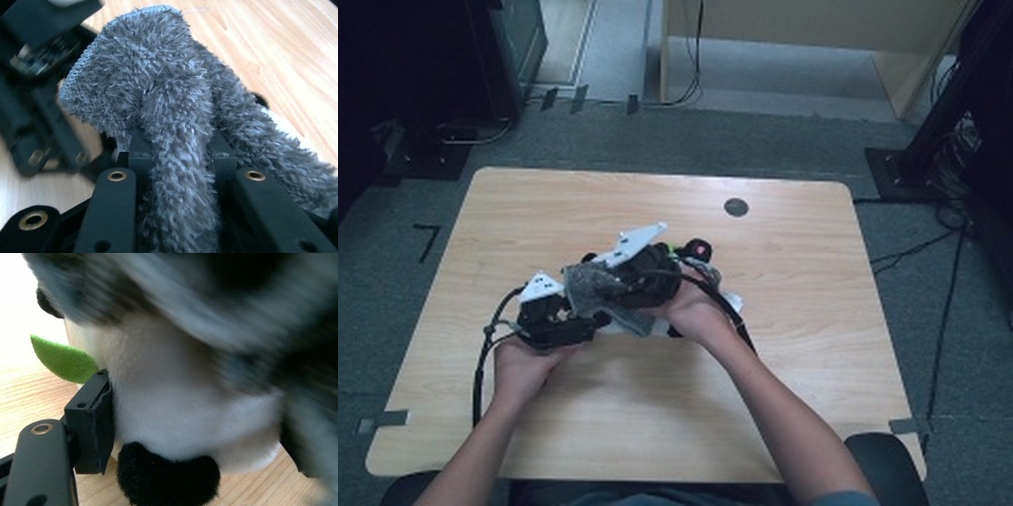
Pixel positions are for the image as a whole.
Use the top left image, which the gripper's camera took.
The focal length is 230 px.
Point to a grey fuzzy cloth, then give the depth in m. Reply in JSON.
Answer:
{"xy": [163, 95], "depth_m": 0.090}

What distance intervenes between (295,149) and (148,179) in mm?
60

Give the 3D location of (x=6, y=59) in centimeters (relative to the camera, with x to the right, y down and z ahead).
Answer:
(-7.9, -3.3, 10.5)

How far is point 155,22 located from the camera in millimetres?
95

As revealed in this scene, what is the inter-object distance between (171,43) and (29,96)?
0.075 metres

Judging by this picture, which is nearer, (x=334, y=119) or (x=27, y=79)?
(x=27, y=79)

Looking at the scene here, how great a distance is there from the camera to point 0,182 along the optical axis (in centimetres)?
19.8

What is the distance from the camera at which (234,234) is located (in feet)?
0.226

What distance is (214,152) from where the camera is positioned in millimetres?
81

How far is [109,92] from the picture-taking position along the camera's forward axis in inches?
3.77

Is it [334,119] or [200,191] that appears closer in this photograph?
[200,191]

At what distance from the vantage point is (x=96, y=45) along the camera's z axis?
3.72 inches

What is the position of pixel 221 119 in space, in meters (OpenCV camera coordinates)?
(0.022, -0.003, 0.101)

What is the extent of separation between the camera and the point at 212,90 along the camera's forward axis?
0.105 meters

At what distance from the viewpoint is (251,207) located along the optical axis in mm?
60

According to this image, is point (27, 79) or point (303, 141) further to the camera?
point (303, 141)
